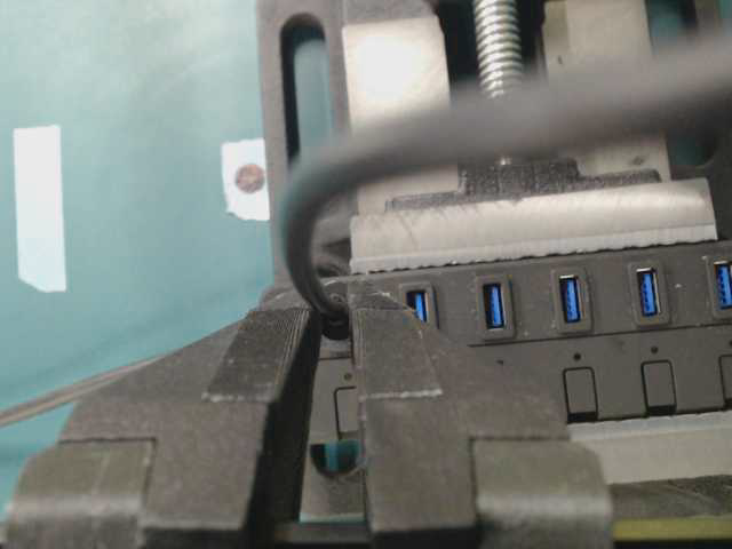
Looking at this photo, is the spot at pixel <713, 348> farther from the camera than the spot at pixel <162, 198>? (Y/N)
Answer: N.
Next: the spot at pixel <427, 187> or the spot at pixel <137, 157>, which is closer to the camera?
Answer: The spot at pixel <427, 187>.
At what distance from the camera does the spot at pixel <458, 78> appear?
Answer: About 10.0 inches.
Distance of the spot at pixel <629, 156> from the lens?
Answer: About 9.2 inches.
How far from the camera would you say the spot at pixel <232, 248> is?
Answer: About 10.5 inches.
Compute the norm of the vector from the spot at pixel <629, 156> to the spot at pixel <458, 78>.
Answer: About 2.5 inches.
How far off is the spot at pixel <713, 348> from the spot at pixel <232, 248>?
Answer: About 6.3 inches.
